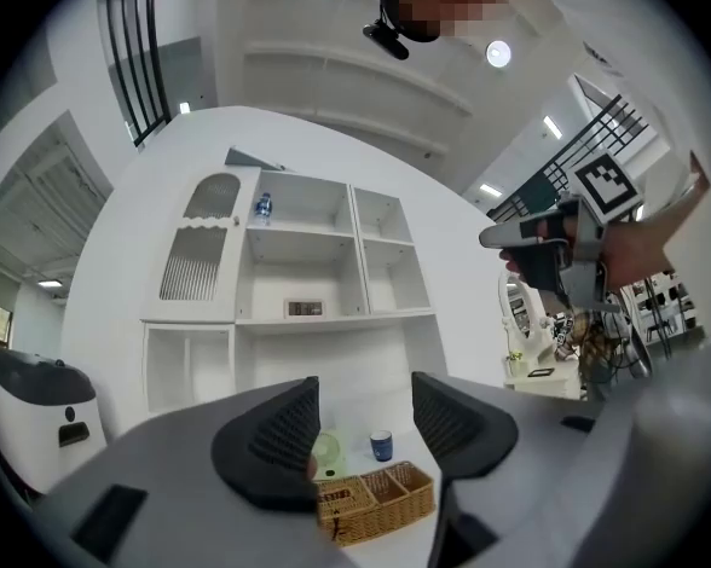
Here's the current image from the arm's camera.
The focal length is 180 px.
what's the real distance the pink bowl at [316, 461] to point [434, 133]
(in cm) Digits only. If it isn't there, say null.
null

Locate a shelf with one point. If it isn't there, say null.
[325, 273]

